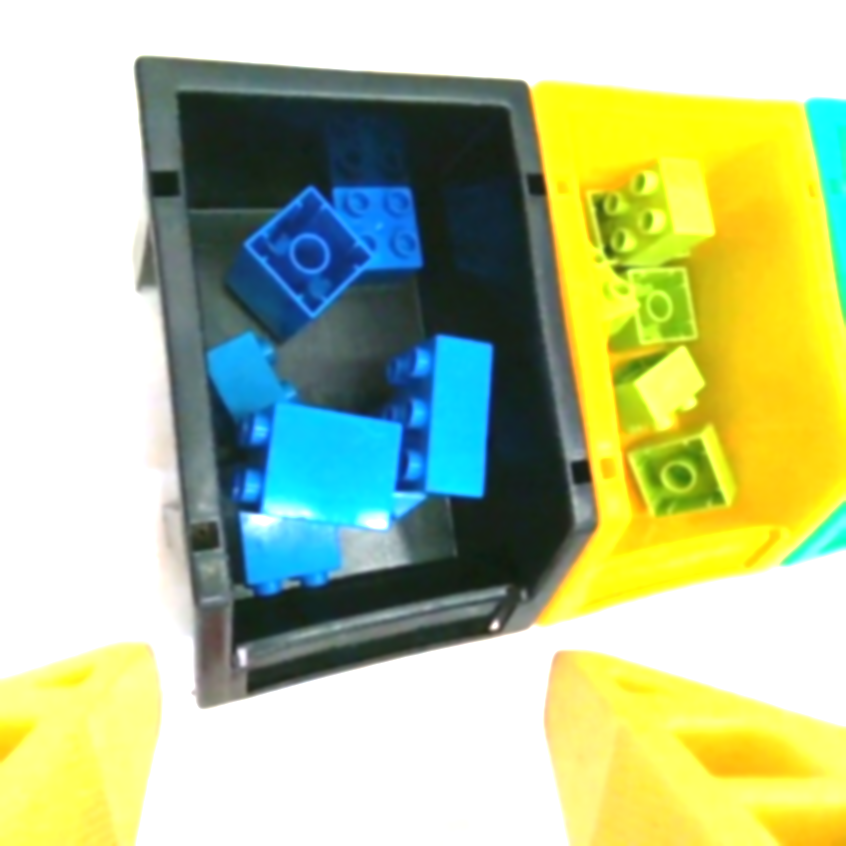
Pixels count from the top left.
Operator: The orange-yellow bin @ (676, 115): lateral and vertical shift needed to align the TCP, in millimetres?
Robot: Right 110 millimetres / up 65 millimetres
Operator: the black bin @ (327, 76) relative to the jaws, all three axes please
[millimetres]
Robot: Left 8 millimetres / up 76 millimetres / forward 149 millimetres
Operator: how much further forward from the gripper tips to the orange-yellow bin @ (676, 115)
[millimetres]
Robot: 190 millimetres
